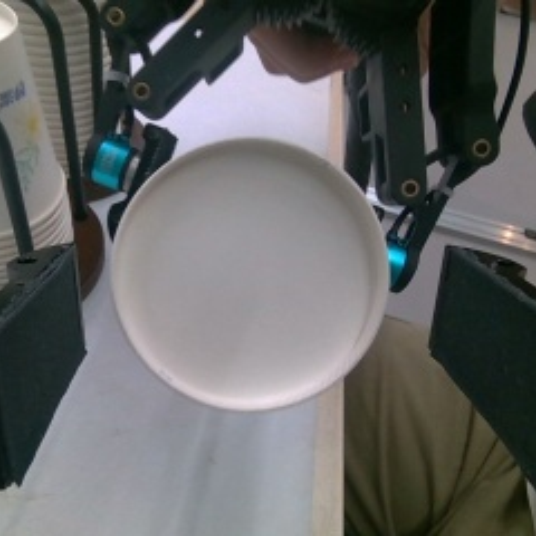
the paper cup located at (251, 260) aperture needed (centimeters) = 7.5
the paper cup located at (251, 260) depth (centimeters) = 13.1
